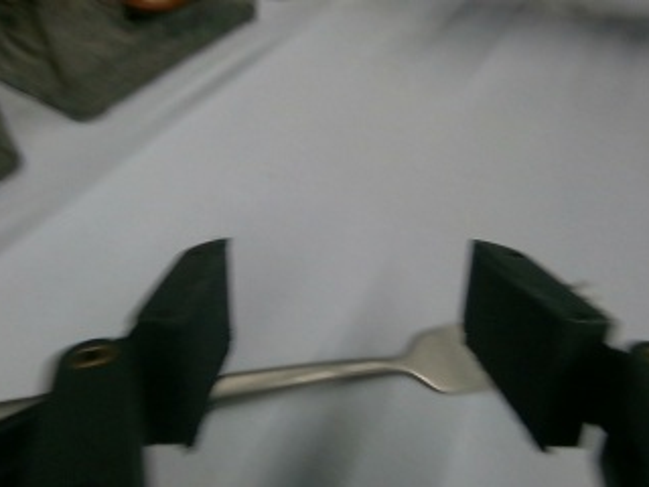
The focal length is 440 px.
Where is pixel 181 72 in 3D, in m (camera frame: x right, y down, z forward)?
(-0.080, -0.095, 0.241)

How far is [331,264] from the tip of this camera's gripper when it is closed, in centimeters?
5.8

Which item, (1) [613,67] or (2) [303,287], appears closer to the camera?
(2) [303,287]

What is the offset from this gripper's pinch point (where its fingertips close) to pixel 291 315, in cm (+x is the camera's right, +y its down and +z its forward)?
(-1.8, 1.8, 4.2)

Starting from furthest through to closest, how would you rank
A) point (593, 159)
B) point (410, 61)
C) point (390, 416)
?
point (410, 61) → point (593, 159) → point (390, 416)

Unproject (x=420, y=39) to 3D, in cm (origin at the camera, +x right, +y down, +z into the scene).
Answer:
(6.5, -13.8, 29.9)

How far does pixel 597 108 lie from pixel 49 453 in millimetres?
314

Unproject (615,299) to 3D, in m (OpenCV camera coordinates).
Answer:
(0.116, 0.022, 0.178)

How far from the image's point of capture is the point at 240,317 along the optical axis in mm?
152

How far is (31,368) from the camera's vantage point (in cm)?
13.2

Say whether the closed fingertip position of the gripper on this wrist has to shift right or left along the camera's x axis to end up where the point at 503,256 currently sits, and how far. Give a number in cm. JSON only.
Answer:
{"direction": "right", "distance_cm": 3.0}

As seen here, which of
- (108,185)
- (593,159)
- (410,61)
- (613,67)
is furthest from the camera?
(613,67)

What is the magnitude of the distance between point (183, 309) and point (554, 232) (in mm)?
180

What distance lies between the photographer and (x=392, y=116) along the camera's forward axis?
0.24m

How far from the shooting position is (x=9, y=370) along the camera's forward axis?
13.1 centimetres

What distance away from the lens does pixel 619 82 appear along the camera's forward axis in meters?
0.29

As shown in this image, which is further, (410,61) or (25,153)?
(410,61)

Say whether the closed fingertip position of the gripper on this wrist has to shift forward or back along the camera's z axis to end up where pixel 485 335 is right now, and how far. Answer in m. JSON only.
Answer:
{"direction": "back", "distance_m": 0.024}

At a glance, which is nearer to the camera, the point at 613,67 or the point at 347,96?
the point at 347,96

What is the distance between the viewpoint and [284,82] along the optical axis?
247 mm

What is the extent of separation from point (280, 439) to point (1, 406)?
7.8cm

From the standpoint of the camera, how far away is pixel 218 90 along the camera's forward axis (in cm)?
23.5

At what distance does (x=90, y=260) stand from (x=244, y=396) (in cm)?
7.8

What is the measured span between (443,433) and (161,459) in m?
0.08

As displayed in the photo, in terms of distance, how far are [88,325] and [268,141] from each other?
0.12m

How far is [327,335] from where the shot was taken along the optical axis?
5.99 inches

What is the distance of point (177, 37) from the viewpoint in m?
0.23
